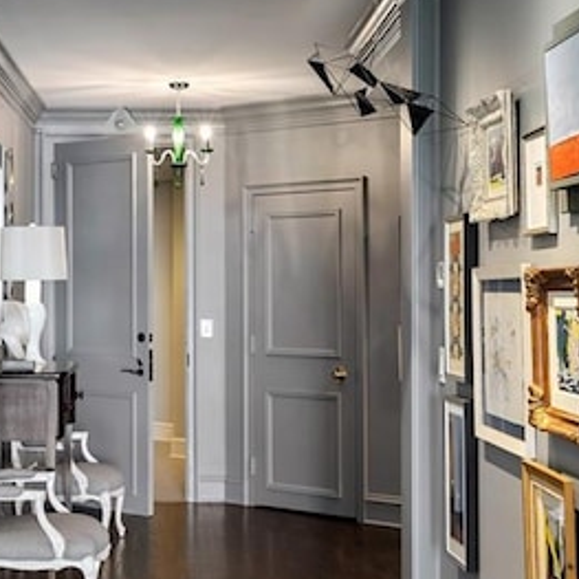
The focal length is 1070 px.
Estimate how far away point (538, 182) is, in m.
2.703
